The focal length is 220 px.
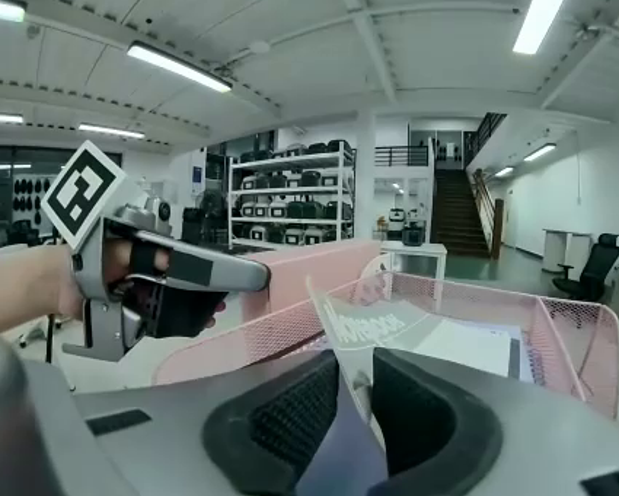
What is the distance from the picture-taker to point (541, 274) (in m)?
2.268

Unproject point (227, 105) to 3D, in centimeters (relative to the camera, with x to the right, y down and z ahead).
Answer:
(-144.1, -230.9, 327.2)

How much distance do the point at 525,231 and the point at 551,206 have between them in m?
1.111

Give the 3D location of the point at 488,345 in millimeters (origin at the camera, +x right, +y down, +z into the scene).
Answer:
(173, 101, 163)

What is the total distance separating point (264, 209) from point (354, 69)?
7.762 feet

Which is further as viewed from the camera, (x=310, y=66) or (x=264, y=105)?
(x=264, y=105)

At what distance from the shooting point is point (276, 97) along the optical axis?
3.004 meters

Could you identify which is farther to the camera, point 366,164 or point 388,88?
point 366,164

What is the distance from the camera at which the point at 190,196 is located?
19.669ft

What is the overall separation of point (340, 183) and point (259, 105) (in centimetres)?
182.1

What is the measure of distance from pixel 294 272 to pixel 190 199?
6.821m

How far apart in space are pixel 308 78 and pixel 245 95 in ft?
3.028

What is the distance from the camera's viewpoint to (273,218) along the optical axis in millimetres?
3372

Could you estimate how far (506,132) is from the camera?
265.9cm

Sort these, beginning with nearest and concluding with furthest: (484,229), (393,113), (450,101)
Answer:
(450,101)
(393,113)
(484,229)

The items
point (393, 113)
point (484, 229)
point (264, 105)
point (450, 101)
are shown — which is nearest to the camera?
point (450, 101)

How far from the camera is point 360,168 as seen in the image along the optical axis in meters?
2.907

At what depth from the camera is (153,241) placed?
0.525ft

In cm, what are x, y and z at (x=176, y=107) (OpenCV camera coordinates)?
(-235.0, -230.4, 319.6)

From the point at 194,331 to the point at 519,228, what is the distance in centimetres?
616.2

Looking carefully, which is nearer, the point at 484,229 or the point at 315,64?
the point at 315,64

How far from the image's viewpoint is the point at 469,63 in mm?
1503

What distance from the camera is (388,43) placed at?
157.8 centimetres
